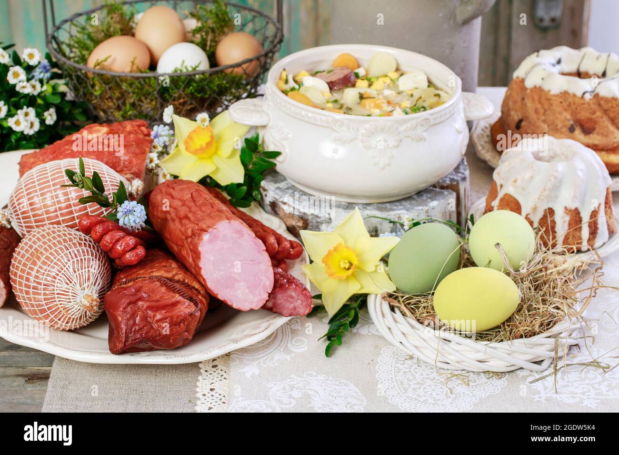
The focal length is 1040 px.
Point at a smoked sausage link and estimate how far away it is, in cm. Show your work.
Pixel: (212, 243)
Edges: (158, 185), (265, 300)
Span in pixels = √((265 − 158)² + (300 − 185)²) = 157 px
True span ≈ 11.4 cm
Depth = focal length × true span / span in pixels = 1040 × 11.4 / 157 = 75.5 cm
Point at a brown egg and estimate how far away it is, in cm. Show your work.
Pixel: (120, 55)
Edges: (88, 56), (150, 54)
Span in pixels = √((150 − 88)² + (56 − 54)²) = 62 px
True span ≈ 5.8 cm
Depth = focal length × true span / span in pixels = 1040 × 5.8 / 62 = 97.3 cm
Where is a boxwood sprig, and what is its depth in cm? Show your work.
Pixel: (99, 191)
Edges: (64, 171), (152, 228)
Span in pixels = √((152 − 64)² + (228 − 171)²) = 105 px
True span ≈ 7.8 cm
Depth = focal length × true span / span in pixels = 1040 × 7.8 / 105 = 77.3 cm
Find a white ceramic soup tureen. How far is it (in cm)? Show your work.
Pixel: (361, 137)
Edges: (231, 117), (489, 115)
Span in pixels = √((489 − 231)² + (117 − 115)²) = 258 px
True span ≈ 20.7 cm
Depth = focal length × true span / span in pixels = 1040 × 20.7 / 258 = 83.4 cm
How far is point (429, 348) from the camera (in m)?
0.735
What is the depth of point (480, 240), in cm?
76.1
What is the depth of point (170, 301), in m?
0.718
